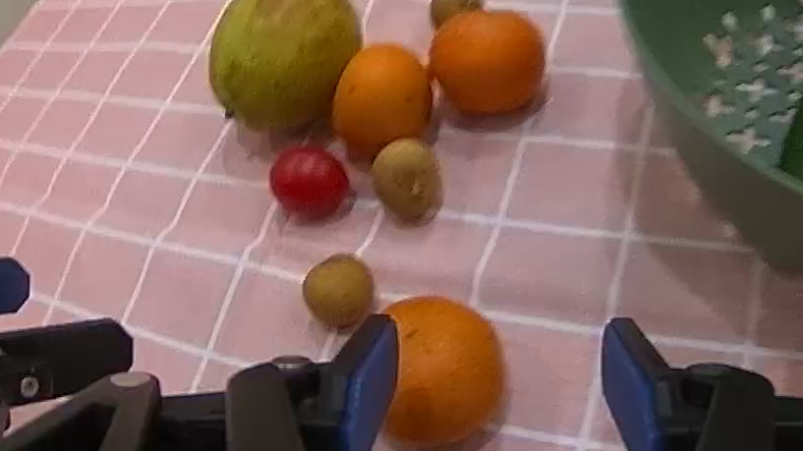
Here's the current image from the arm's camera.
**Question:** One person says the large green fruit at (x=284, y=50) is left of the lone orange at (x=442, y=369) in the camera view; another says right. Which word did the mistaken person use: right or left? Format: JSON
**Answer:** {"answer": "right"}

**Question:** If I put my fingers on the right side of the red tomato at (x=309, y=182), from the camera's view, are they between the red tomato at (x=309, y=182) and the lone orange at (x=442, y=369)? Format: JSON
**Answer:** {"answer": "yes"}

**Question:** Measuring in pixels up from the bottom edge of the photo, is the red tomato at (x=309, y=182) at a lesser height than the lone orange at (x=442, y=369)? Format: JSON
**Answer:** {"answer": "no"}

